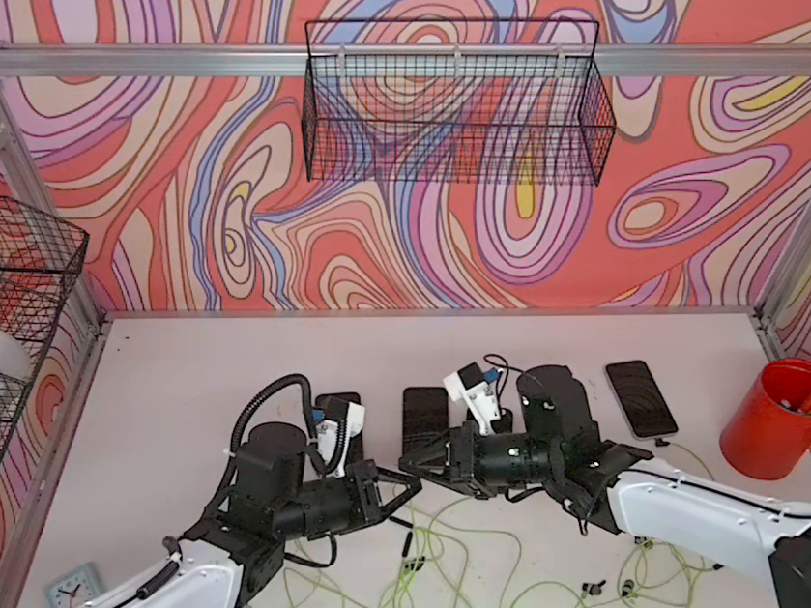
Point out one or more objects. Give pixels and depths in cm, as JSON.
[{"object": "green earphone cable", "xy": [508, 607], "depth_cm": 89.9}, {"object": "red cylindrical cup", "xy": [790, 403], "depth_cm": 101.3}]
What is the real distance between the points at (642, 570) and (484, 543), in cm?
20.5
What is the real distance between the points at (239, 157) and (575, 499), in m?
0.70
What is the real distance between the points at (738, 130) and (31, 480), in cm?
116.1
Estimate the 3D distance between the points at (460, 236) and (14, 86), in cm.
66.7
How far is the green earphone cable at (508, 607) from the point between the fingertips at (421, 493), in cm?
21.2
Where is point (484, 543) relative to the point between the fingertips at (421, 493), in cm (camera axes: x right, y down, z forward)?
8.9, 9.0, 14.2
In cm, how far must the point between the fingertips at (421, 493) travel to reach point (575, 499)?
19.9
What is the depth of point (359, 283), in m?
1.22
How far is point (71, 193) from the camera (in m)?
1.07
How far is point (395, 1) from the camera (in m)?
0.89
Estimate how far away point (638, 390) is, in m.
1.12
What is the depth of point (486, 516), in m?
0.99
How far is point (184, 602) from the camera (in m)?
0.55
